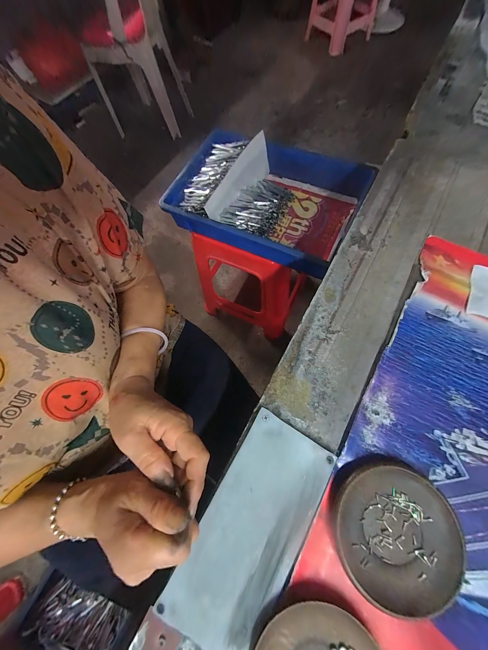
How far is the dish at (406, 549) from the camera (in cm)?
21.3
